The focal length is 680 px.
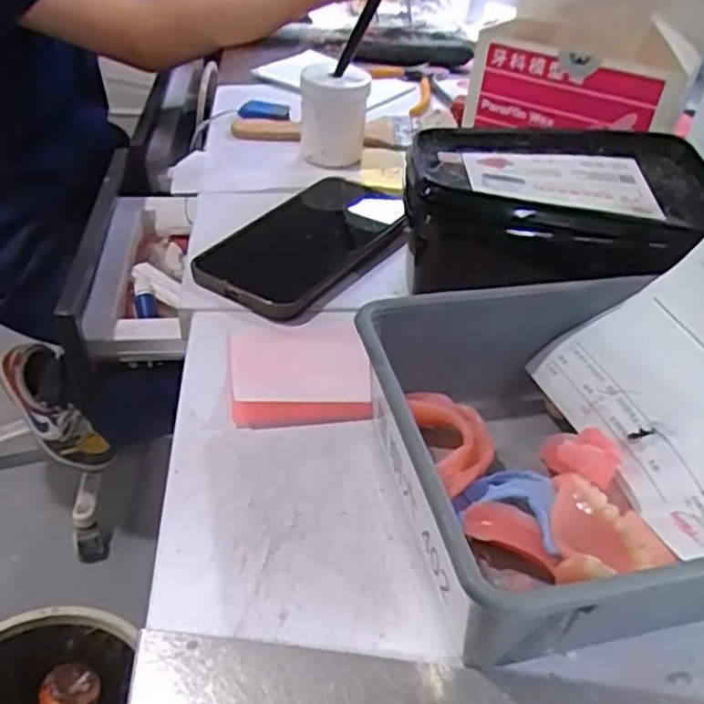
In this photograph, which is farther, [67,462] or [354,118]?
[67,462]

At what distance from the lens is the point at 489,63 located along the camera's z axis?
0.530 m

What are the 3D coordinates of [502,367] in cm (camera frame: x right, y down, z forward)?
(7.6, 0.8, 34.1)

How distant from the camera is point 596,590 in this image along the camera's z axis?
0.659 ft

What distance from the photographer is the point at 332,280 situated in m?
0.426

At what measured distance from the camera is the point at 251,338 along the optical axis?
0.387 metres

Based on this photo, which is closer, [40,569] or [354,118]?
[354,118]

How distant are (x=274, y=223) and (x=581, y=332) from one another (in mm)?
232

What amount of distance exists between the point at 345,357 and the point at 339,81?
26.6 centimetres

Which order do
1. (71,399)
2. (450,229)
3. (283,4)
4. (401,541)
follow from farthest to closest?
(71,399) > (283,4) > (450,229) > (401,541)

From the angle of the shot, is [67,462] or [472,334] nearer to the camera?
[472,334]

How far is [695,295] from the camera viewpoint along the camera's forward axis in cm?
32.3

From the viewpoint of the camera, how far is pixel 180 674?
9.16 inches

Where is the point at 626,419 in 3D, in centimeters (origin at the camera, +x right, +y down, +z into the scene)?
(12.1, 3.0, 29.9)

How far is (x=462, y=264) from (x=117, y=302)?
0.381 meters

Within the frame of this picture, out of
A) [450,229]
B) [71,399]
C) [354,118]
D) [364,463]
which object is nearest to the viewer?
[364,463]

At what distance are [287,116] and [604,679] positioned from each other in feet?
1.728

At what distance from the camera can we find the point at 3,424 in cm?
131.4

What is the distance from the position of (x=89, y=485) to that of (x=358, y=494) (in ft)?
3.549

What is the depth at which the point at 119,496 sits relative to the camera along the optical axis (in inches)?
49.18

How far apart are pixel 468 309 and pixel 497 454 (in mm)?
70

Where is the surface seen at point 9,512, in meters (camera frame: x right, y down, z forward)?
(-0.631, 0.295, 1.249)

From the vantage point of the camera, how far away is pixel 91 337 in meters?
0.608
